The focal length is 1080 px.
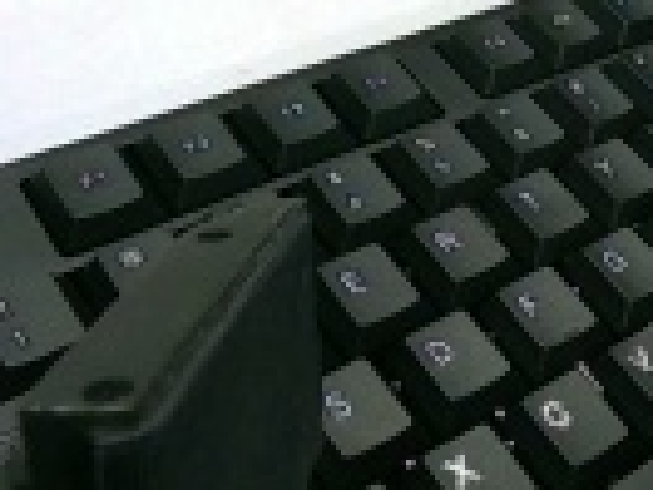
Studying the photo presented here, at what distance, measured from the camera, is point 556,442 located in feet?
0.538

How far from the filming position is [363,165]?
0.199 meters

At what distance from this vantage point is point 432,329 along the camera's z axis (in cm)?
17.7

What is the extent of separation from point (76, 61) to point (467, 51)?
86 millimetres

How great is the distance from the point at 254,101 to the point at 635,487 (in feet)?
0.328

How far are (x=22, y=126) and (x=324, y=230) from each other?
7.6 cm

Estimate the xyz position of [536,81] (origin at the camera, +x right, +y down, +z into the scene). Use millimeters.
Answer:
(45, -35, 224)

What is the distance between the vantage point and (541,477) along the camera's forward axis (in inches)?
6.52

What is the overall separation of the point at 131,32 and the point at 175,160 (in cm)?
7.0

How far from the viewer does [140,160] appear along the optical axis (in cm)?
20.3

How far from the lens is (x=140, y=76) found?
0.246 metres

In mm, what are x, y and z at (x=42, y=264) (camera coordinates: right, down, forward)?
(-44, 3, 187)

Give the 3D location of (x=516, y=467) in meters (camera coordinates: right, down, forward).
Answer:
(0.029, 0.034, 0.162)

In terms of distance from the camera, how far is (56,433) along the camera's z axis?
72 millimetres

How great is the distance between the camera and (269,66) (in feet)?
0.822

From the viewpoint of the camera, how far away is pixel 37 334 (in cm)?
17.4
